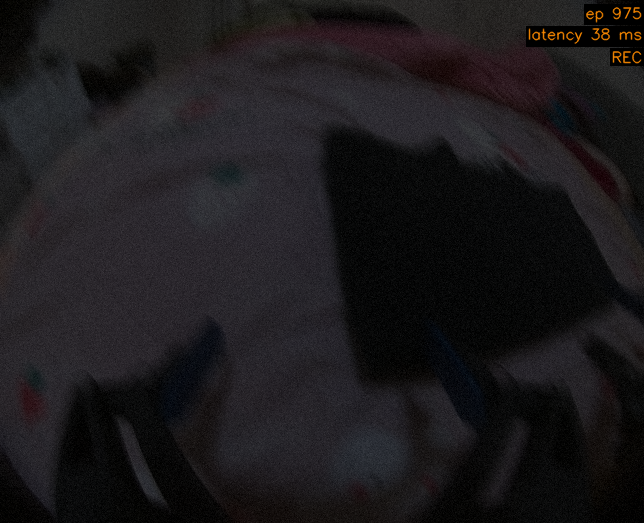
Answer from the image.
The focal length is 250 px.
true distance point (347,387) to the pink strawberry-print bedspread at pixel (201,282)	11.3 centimeters.
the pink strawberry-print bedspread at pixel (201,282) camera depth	15.1 centimeters.
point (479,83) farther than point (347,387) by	51.9 centimeters.
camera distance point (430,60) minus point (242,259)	38.3 centimeters.
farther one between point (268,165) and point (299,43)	Point (299,43).
